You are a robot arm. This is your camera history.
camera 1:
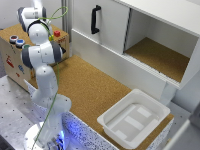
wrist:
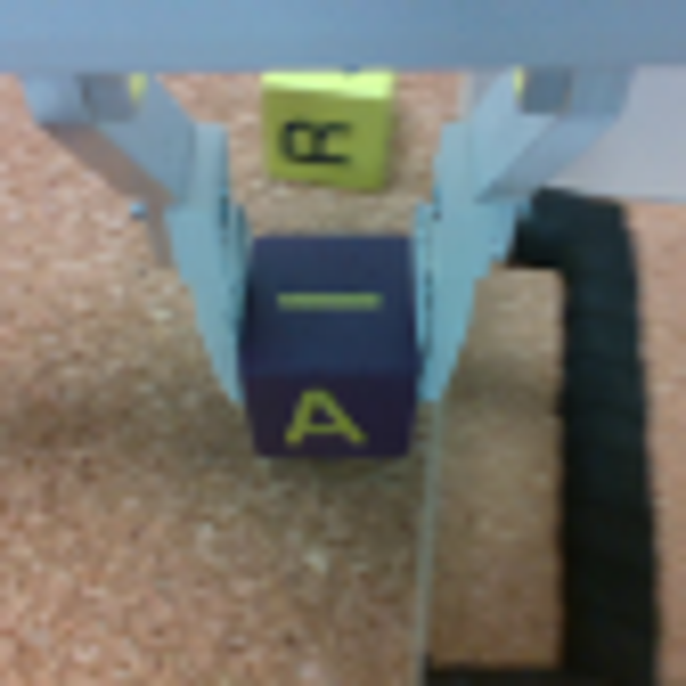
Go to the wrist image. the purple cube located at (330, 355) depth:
6.9 inches
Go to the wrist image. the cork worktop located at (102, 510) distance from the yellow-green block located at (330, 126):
4.3 inches
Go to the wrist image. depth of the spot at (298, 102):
8.5 inches
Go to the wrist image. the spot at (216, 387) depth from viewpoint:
8.3 inches
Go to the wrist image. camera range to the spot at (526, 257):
13.2 inches
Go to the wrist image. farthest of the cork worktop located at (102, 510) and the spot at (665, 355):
the spot at (665, 355)
